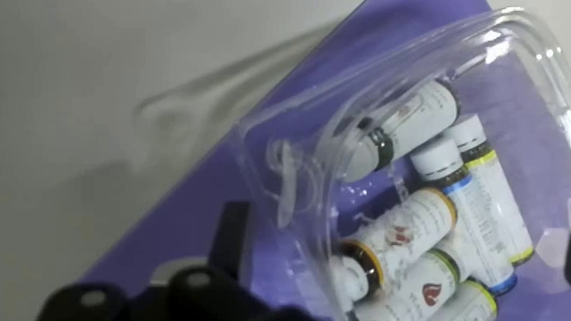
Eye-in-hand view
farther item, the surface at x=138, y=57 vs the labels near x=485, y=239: The labels near x=485, y=239.
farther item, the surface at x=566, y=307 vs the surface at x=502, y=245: The surface at x=566, y=307.
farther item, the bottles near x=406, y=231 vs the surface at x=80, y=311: The bottles near x=406, y=231.
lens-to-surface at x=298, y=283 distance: 23.8 cm.
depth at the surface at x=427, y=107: 25.5 cm.
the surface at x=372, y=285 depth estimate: 22.8 cm.
